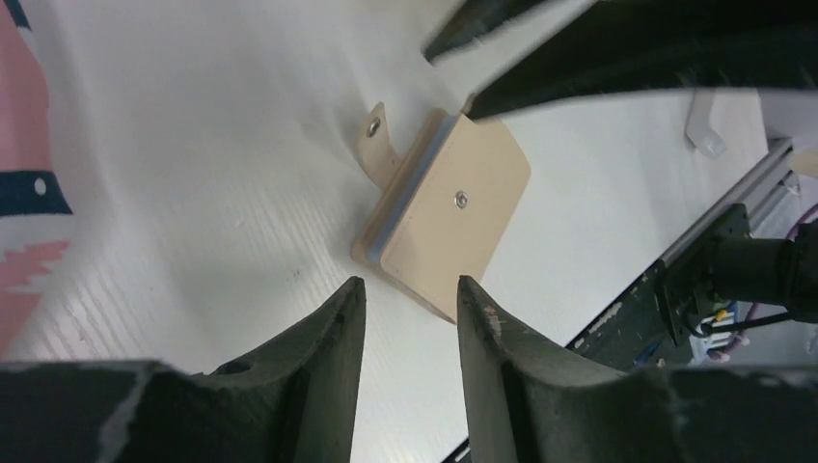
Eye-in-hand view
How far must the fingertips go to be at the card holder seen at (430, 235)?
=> about 2.2 inches
